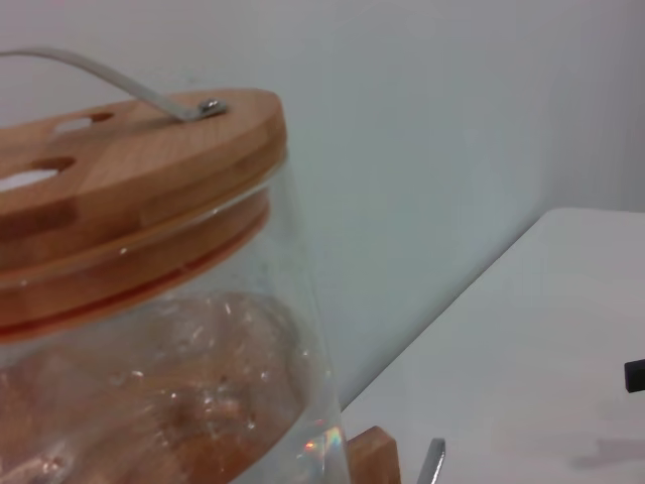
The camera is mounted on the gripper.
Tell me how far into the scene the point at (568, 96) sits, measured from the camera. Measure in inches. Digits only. 32.7
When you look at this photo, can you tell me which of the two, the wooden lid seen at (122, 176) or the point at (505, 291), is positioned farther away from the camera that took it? point at (505, 291)
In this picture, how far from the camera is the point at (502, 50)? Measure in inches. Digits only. 26.8
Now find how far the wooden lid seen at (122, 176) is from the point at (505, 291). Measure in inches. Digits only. 23.1
